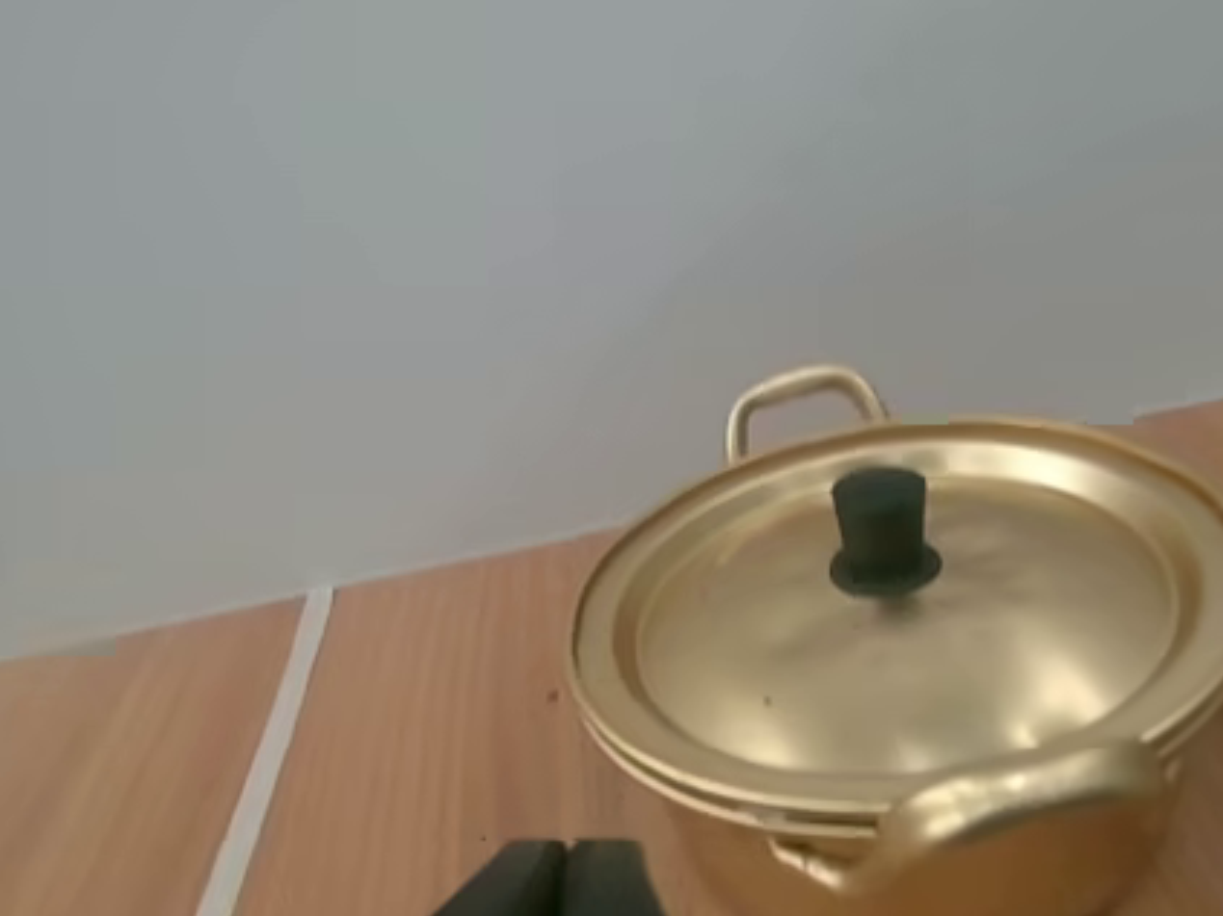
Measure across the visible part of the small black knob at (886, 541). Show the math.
Real span ≈ 3.1 cm
Edges: (886, 466), (886, 596)
Apparent span = 596 - 466 = 130 px
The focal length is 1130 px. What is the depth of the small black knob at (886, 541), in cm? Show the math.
Distance = focal length × real span / apparent span = 1130 × 3.1 / 130 = 26.9 cm
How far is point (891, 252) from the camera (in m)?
0.442
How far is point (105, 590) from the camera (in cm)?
48.9
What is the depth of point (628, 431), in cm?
47.3
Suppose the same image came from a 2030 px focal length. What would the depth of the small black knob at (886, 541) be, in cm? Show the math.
Distance = focal length × real span / apparent span = 2030 × 3.1 / 130 = 48.4 cm
